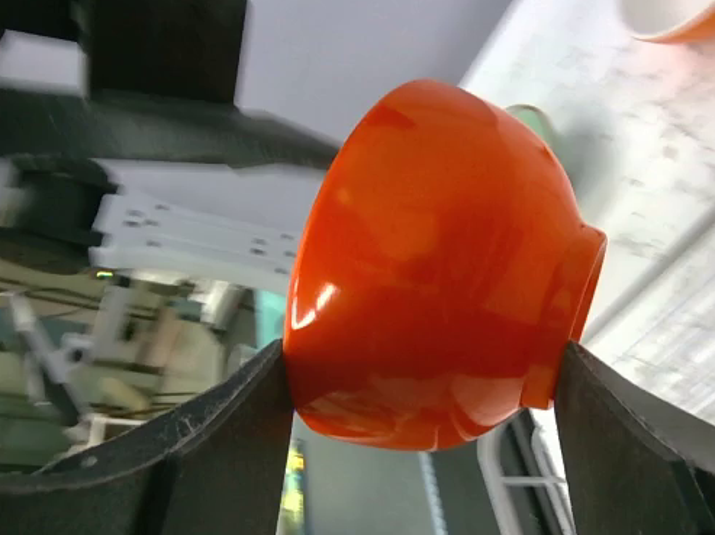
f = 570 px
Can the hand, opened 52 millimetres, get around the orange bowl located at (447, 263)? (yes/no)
no
